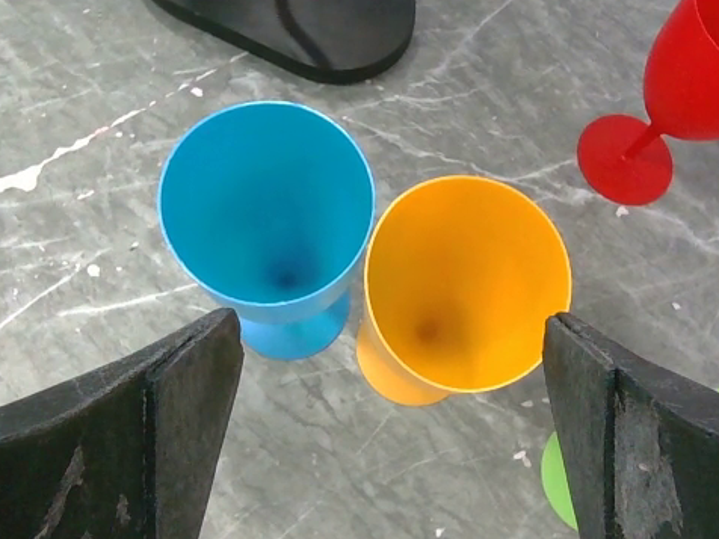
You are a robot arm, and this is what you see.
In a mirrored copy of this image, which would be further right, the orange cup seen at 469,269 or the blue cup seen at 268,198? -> the blue cup
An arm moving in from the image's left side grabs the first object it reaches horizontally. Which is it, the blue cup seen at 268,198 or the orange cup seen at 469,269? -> the blue cup
